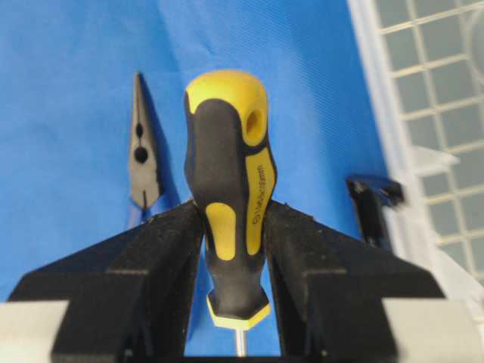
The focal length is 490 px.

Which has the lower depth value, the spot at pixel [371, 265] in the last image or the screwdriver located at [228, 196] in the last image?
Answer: the spot at pixel [371, 265] in the last image
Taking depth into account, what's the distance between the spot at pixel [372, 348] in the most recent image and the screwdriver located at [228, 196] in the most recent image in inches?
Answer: 2.3 inches
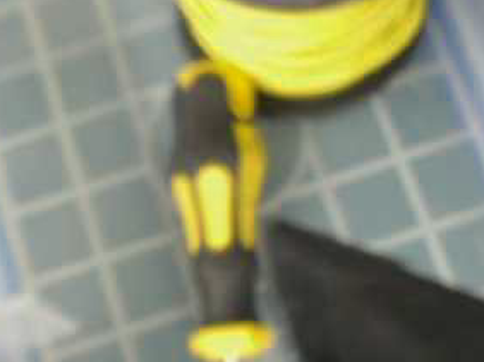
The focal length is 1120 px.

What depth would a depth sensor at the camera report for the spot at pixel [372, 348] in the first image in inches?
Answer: 3.0 inches
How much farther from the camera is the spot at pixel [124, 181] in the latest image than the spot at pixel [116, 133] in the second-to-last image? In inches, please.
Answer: 2.6 inches
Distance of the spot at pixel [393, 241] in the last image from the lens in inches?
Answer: 13.2 inches
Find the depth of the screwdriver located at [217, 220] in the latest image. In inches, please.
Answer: 12.4 inches
